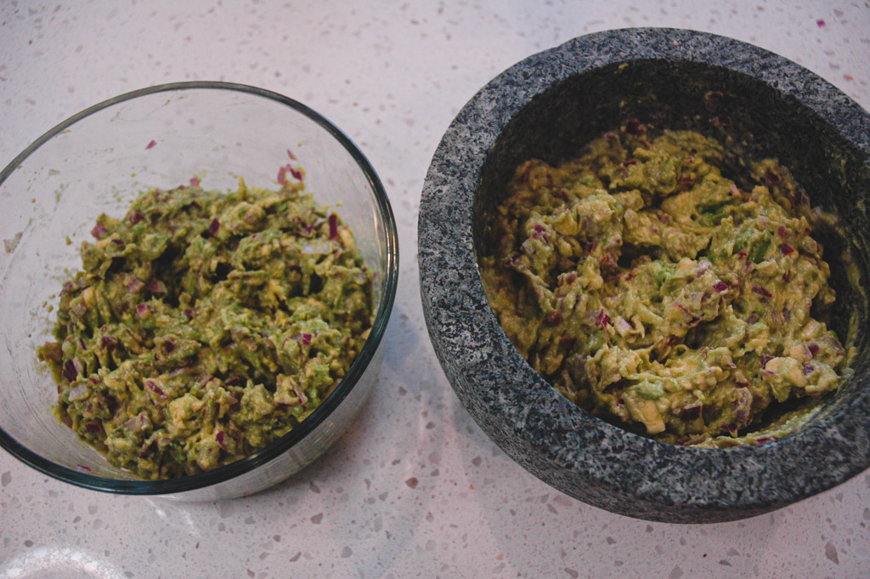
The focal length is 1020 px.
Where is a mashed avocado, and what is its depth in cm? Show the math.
Pixel: (663, 286)
Opposite edges: (499, 207), (841, 371)
Size in pixels = √((841 - 499)² + (371 - 207)²) = 379 px
Real size ≈ 13.5 cm
Depth = focal length · real size / size in pixels = 1020 · 13.5 / 379 = 36.3 cm
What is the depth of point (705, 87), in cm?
38.5
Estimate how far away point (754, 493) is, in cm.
31.3
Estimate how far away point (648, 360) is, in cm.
35.4
